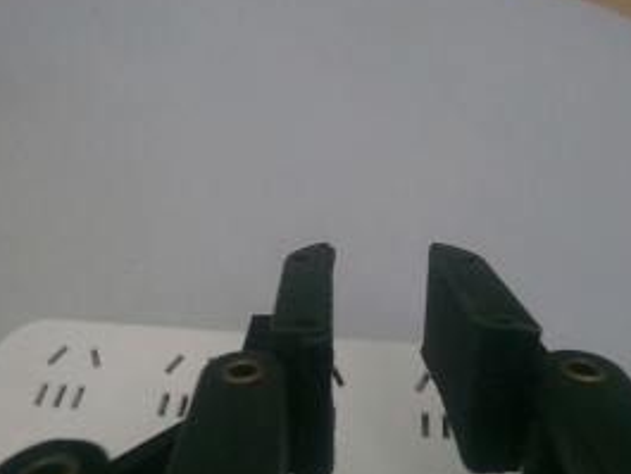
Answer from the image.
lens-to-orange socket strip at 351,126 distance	Can't see any orange socket strip.
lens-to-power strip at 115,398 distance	6.6 in.
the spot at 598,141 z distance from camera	11.3 in.
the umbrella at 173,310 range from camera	No umbrella in this image.
